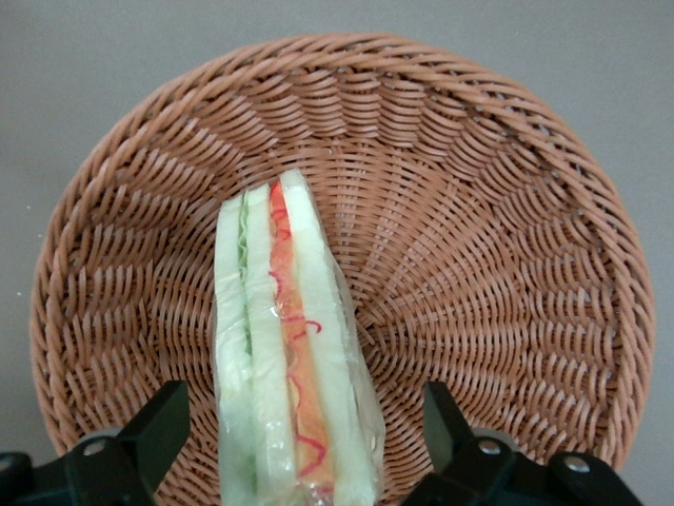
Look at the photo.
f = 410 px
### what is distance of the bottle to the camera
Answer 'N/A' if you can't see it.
N/A

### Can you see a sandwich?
Yes.

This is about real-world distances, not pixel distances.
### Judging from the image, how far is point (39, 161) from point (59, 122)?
Approximately 1 in.

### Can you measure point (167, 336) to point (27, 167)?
Approximately 5 in.

